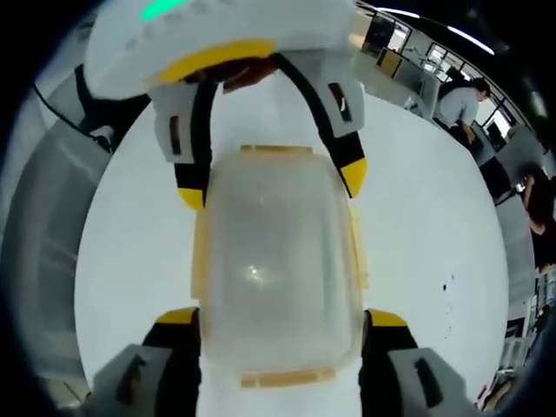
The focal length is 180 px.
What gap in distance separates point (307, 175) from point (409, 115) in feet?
1.630

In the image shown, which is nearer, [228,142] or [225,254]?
[225,254]

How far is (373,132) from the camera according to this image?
29.6cm

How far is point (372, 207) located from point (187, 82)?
9.53 inches

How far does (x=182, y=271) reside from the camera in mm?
171

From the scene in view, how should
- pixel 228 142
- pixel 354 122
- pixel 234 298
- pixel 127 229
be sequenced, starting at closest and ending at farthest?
pixel 354 122 → pixel 234 298 → pixel 127 229 → pixel 228 142

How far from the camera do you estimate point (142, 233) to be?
0.179m

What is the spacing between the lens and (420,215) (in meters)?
0.232

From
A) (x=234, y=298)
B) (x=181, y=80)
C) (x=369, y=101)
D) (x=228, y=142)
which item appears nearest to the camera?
(x=181, y=80)

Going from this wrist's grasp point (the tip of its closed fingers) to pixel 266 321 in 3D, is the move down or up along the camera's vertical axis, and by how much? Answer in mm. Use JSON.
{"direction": "down", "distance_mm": 33}

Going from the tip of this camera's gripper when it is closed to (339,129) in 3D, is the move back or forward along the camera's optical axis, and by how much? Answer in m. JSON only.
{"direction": "back", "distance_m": 0.034}

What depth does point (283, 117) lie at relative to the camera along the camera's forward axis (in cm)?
27.7

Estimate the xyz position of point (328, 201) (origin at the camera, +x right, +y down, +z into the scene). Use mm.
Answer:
(51, -21, 184)

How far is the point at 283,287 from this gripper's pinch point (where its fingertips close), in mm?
29

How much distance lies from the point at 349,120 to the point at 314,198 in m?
0.102

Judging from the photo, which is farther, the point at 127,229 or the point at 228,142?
the point at 228,142

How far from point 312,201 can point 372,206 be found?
101 millimetres

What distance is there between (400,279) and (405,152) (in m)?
0.259

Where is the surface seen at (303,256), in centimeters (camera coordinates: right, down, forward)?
(2.2, 3.2, 16.6)

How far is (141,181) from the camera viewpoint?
8.10 inches

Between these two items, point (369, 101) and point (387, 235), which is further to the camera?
point (369, 101)

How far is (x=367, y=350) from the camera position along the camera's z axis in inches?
2.57

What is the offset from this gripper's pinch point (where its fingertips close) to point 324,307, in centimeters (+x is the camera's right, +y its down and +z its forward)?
(3.0, 2.3, 2.4)

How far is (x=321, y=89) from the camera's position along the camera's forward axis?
0.246ft

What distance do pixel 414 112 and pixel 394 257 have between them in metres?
1.573

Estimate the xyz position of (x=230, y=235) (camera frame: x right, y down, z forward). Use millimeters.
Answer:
(-46, 13, 167)

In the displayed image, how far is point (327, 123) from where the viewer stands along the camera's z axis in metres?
0.092
